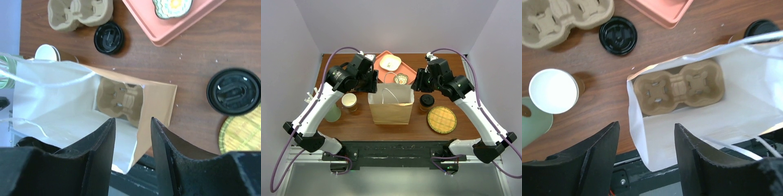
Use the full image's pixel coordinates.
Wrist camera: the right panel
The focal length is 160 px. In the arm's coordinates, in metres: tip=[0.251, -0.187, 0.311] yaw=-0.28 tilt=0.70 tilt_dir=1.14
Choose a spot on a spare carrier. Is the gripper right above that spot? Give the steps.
Spare carrier: pixel (567, 18)
Spot straight below the gripper: (636, 92)
Offset right in the image ≈ -0.145 m
Offset up in the image ≈ 0.163 m
Image right, in the arm's axes = (cos(yaw), sin(yaw)) = (cos(-0.28), sin(-0.28)) = (0.961, -0.276)
Image up, in the arm's axes = (-sin(yaw), cos(yaw)) = (0.276, 0.961)
Move = offset right × image right + offset up × image up = -0.145 × (0.961, -0.276) + 0.163 × (0.276, 0.961) = (-0.094, 0.197) m
Target = tip + move = (0.251, -0.187) + (-0.094, 0.197) = (0.157, 0.010) m
Distance to move = √((-0.094)² + 0.197²) = 0.218 m
Lined up (within 0.02 m)? 0.218 ≥ 0.02, so no
